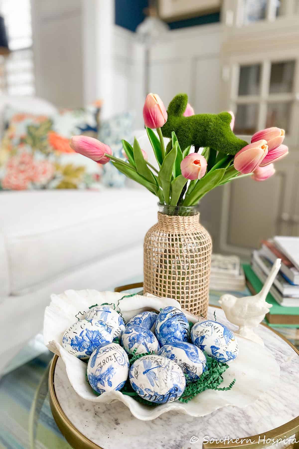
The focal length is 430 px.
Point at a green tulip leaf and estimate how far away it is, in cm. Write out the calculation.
Position in the image: (167, 172)
Edges: (166, 204), (176, 142)
Size in the image = sqrt((176 - 166)^2 + (204 - 142)^2) = 63 px
Real size: about 8.8 cm
Distance = focal length * real size / size in the image = 430 * 8.8 / 63 = 60.1 cm
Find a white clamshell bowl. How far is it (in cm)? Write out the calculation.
Position in the image: (241, 368)
Edges: (45, 322), (267, 390)
Size in the image = sqrt((267 - 45)^2 + (390 - 322)^2) = 232 px
Real size: about 28.8 cm
Distance = focal length * real size / size in the image = 430 * 28.8 / 232 = 53.4 cm
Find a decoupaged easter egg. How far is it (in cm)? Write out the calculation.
Position in the image: (157, 379)
Edges: (129, 368), (184, 389)
Size in the image = sqrt((184 - 129)^2 + (389 - 368)^2) = 59 px
Real size: about 6.6 cm
Distance = focal length * real size / size in the image = 430 * 6.6 / 59 = 48.1 cm
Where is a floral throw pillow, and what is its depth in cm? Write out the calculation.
Position in the image: (114, 143)
Edges: (110, 186), (119, 114)
Size in the image = sqrt((119 - 110)^2 + (186 - 114)^2) = 73 px
Real size: about 25.4 cm
Distance = focal length * real size / size in the image = 430 * 25.4 / 73 = 149.6 cm
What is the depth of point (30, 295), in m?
1.084
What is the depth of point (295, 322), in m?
0.778
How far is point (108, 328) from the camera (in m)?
0.563
